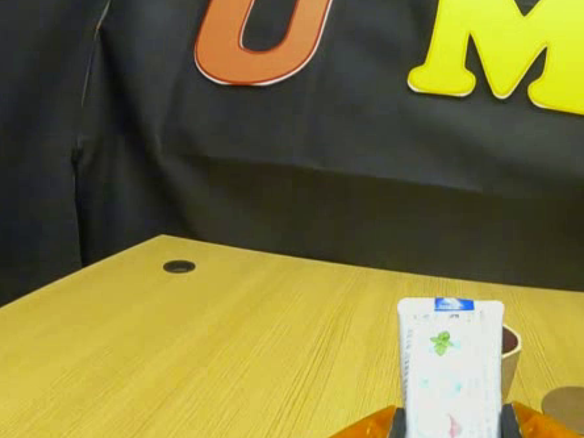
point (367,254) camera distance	693 mm
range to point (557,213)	566 mm
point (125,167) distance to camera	814 mm
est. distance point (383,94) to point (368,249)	291 mm
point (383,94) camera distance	643 mm
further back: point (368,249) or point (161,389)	Point (368,249)
